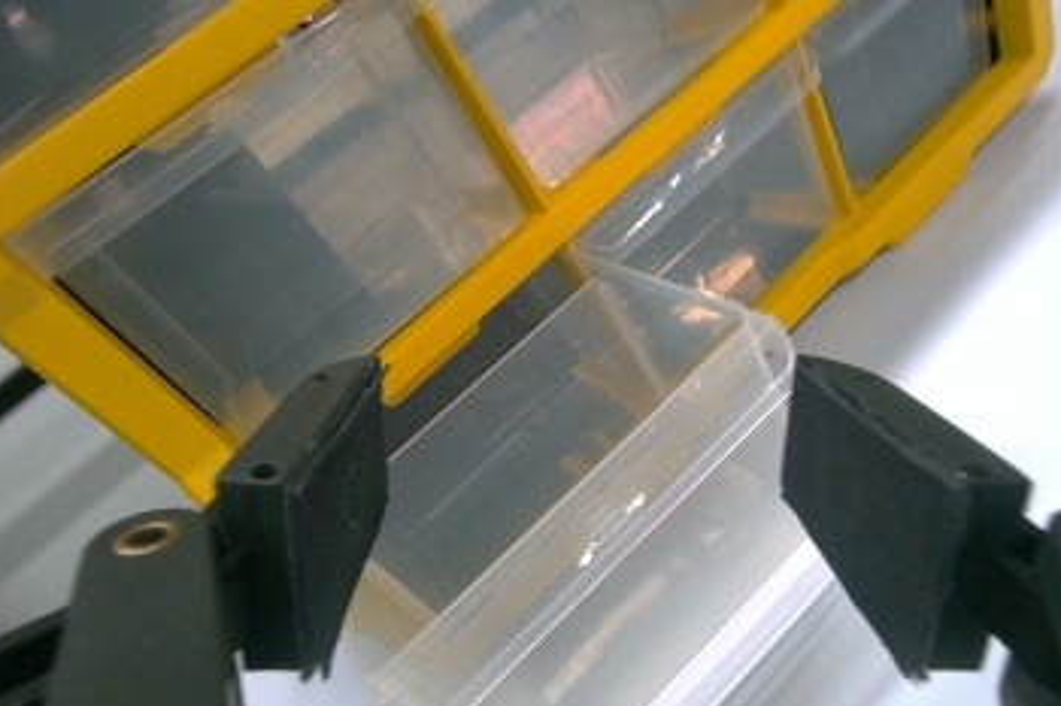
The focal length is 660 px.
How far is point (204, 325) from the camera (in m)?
0.181
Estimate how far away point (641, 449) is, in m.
0.139
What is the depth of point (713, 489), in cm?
25.1
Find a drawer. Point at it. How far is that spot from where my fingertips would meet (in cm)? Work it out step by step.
Where the fingertips would meet: pixel (575, 407), depth ≈ 11.4 cm
Drawer: pixel (280, 228), depth ≈ 18.4 cm
Forward = object depth - fingertip depth = 18.4 - 11.4 = 7.0 cm
Right of the fingertips ≈ -7.6 cm
Down from the fingertips ≈ -4.5 cm
Straight-line distance = √(forward² + right² + down²) = √(7.0² + (-7.6)² + (-4.5)²) = 11.3 cm
